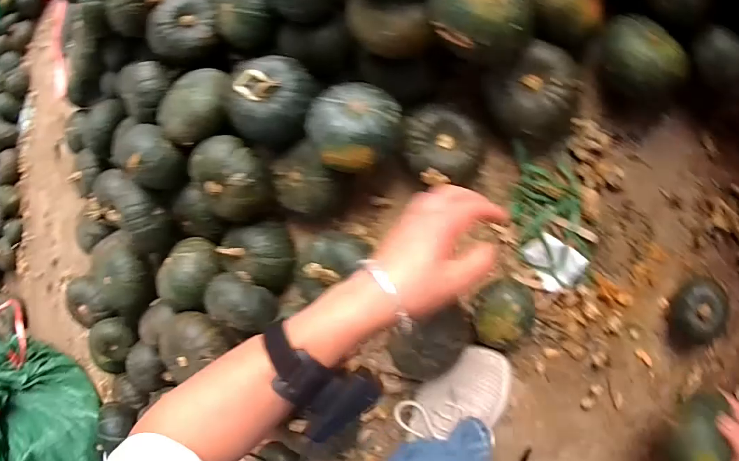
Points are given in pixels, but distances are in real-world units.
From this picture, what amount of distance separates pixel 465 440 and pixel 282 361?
9.30 inches

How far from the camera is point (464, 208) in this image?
339mm

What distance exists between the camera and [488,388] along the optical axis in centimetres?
46.8

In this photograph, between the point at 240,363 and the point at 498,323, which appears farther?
the point at 498,323

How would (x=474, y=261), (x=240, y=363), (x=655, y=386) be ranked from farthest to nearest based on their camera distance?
(x=655, y=386), (x=474, y=261), (x=240, y=363)

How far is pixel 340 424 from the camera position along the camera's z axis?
1.022ft

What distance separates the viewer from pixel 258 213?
0.534 meters

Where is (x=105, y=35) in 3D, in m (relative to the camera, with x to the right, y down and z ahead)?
(-0.455, -0.329, 0.580)

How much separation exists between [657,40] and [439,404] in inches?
18.58

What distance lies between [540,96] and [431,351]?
11.47 inches

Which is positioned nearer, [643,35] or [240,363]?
[240,363]

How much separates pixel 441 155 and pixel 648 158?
0.250 meters

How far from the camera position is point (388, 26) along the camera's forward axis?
1.316 ft

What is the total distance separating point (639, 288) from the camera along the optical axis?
427 mm

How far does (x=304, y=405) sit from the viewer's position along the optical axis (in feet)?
0.959

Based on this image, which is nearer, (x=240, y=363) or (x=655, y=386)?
(x=240, y=363)

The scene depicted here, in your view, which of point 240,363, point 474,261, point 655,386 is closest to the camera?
point 240,363

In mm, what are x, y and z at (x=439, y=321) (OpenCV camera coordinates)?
(72, 94, 435)

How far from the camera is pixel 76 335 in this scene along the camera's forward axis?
0.855 metres

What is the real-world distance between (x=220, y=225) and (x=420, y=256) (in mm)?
339

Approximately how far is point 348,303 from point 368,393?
0.079 meters

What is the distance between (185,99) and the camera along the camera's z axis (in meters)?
0.499

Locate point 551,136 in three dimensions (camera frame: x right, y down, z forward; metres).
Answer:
(0.202, -0.102, 0.438)
